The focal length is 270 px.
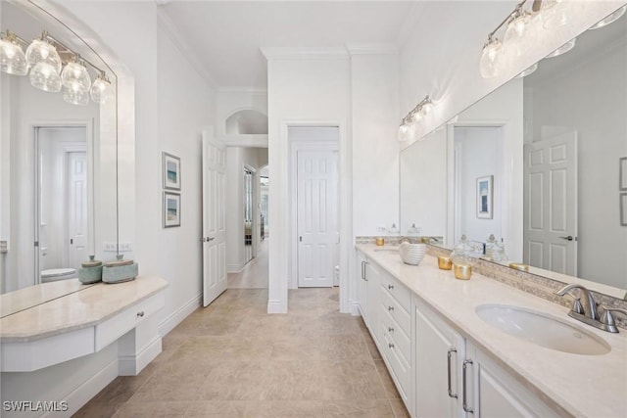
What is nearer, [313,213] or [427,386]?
[427,386]

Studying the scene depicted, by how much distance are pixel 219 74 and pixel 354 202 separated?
2.67m

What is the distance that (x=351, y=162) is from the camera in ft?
10.9

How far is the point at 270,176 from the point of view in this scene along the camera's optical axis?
11.0 ft

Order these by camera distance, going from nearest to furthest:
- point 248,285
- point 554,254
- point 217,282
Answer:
point 554,254
point 217,282
point 248,285

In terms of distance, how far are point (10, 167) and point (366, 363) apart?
267cm

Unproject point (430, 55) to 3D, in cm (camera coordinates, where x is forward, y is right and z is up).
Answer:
(251, 111, 146)

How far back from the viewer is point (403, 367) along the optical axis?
1.70m

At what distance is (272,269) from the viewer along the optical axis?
3369mm

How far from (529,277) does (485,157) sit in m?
0.81

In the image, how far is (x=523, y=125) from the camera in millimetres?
1404

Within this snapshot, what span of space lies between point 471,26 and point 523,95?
2.79 ft

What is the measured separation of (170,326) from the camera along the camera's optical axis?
2.89 metres

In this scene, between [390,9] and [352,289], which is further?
[352,289]

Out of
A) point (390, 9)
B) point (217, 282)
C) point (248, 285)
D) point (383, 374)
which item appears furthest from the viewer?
point (248, 285)

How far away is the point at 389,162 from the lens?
3.31 metres

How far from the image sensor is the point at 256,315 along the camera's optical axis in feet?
10.8

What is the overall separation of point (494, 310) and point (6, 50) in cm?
267

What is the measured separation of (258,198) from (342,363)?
5.87 m

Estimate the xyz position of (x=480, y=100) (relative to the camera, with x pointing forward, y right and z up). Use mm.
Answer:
(1804, 1135, 739)

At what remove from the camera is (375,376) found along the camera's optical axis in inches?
82.4

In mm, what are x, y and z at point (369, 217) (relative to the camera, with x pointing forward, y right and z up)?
(3312, 703, -110)

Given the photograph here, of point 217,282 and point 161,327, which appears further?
point 217,282
